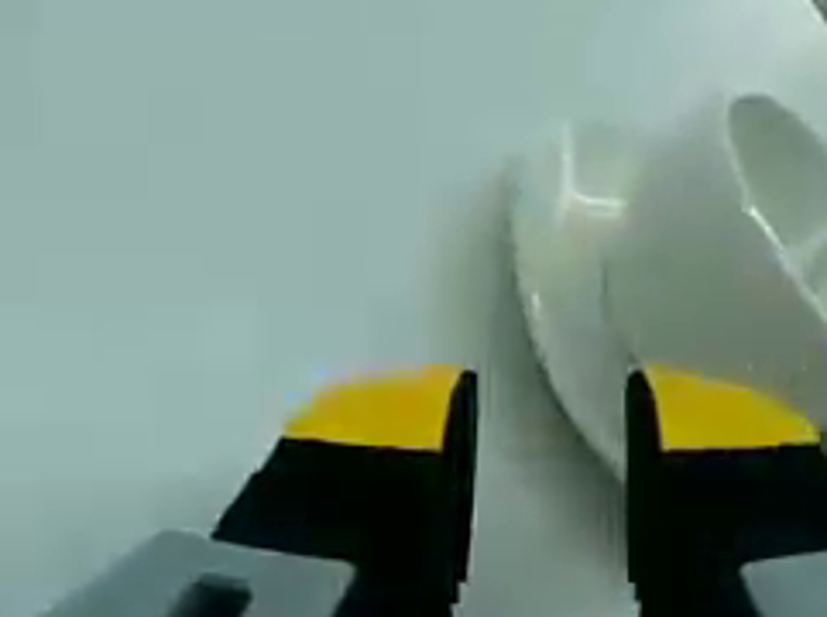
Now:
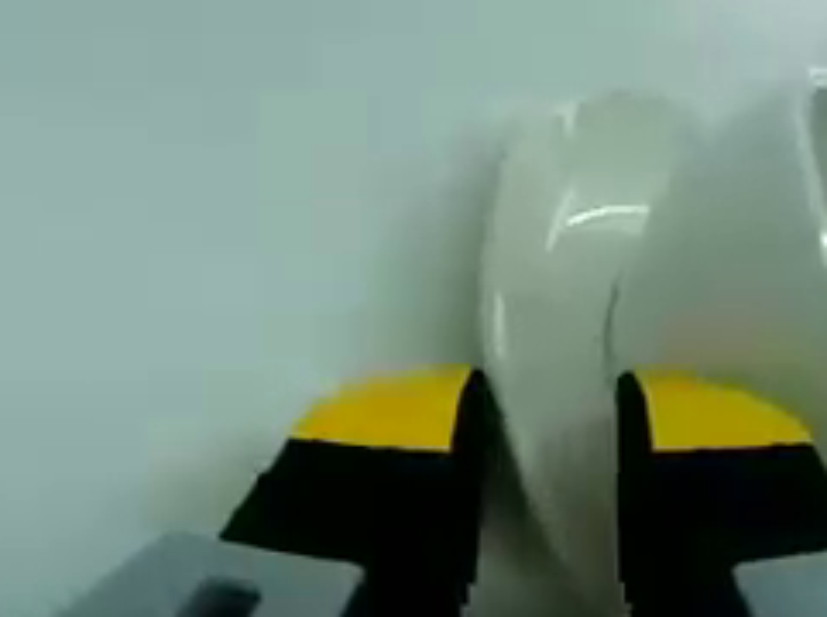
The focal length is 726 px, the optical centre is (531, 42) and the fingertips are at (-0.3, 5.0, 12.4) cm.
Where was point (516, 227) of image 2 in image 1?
[530, 241]
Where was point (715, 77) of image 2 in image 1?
[688, 106]
